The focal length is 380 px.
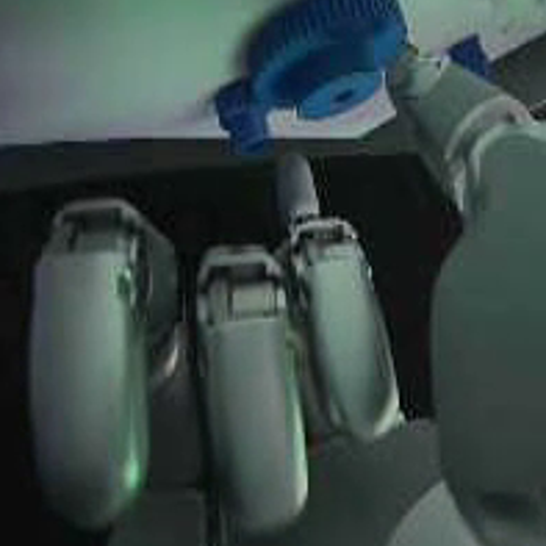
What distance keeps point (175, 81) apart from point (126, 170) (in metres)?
0.089

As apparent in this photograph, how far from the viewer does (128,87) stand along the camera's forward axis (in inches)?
4.82

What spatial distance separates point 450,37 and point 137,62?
148 millimetres

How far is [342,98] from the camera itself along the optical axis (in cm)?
13.6

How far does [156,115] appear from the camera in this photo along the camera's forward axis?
147 millimetres

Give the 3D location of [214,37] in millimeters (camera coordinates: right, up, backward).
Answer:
(-22, 59, -114)

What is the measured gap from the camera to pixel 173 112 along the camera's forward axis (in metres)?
0.151

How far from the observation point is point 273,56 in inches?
4.44

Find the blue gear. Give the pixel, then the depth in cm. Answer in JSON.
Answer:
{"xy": [328, 51], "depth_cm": 11.6}

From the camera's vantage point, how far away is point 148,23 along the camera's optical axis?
9.6cm

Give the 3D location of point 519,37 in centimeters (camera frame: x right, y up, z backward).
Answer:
(14.8, 11.9, -17.6)

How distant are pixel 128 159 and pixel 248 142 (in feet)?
0.290

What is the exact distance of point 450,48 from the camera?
169mm

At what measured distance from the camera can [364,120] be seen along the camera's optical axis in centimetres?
25.8
